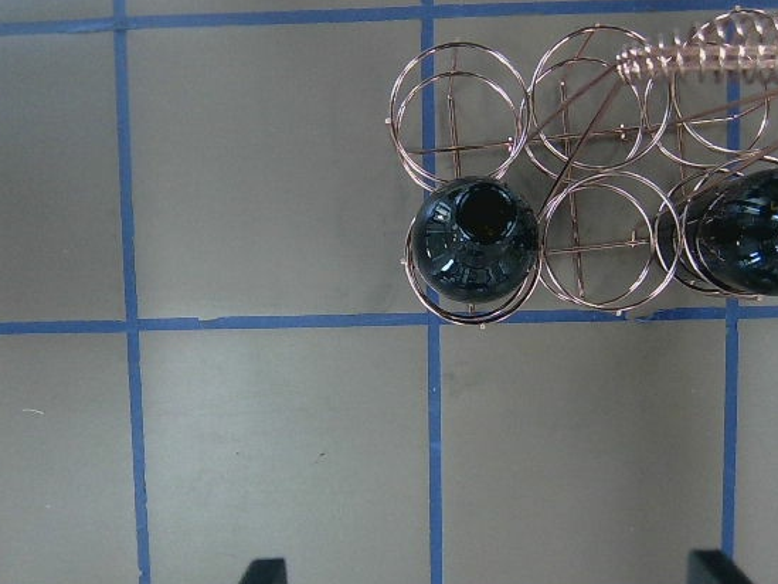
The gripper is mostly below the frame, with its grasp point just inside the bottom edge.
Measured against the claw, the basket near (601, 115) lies right.
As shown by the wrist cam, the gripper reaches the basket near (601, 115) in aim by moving up.
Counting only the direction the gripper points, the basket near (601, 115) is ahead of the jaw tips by 366 millimetres.
